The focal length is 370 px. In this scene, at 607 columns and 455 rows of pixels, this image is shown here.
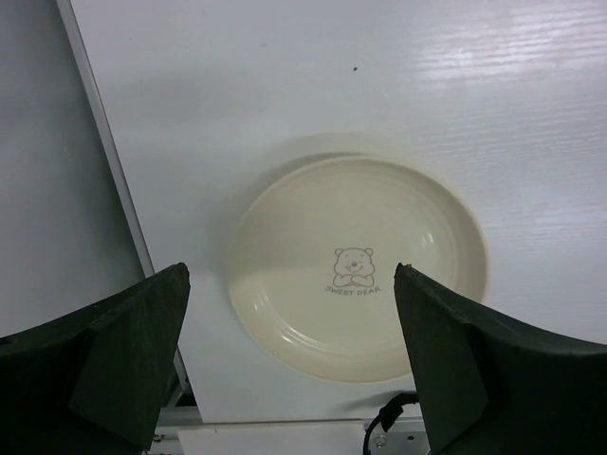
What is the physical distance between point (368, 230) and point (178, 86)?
176mm

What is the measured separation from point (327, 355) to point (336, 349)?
0.034 ft

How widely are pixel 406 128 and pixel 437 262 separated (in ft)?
0.360

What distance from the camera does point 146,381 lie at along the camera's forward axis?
110 millimetres

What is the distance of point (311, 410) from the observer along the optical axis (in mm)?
369

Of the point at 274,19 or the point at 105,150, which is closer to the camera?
the point at 274,19

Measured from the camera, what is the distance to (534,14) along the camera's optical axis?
0.760ft

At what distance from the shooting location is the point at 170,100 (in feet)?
0.881

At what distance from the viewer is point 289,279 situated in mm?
314

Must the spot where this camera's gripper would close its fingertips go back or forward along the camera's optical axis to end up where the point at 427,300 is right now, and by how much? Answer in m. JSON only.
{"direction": "back", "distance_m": 0.039}

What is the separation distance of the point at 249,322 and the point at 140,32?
9.26 inches

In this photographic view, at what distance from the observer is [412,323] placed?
0.411 ft

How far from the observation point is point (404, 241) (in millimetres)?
293

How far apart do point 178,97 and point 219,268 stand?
140 millimetres

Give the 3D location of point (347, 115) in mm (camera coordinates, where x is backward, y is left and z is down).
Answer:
(-263, -29, -80)

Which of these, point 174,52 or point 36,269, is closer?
point 174,52

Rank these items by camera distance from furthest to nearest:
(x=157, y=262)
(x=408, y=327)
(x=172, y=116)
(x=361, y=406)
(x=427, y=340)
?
(x=361, y=406) > (x=157, y=262) > (x=172, y=116) > (x=408, y=327) > (x=427, y=340)

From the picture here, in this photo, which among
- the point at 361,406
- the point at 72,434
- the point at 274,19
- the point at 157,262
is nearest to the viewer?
the point at 72,434

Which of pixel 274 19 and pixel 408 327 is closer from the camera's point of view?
pixel 408 327

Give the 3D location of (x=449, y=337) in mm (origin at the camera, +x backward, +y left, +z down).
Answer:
(-94, -36, 28)

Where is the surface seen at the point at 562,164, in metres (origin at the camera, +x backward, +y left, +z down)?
(-0.263, -0.183, -0.045)

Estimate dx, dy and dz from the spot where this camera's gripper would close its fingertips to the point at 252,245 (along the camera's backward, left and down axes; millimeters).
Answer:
(-156, 38, -5)

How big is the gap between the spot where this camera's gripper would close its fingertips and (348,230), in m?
0.151

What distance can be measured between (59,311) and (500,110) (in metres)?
0.373

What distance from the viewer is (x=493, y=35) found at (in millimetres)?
238

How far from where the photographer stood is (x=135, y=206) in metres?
0.303

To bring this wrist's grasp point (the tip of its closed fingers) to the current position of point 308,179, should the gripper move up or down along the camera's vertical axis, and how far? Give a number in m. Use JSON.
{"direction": "up", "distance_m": 0.055}
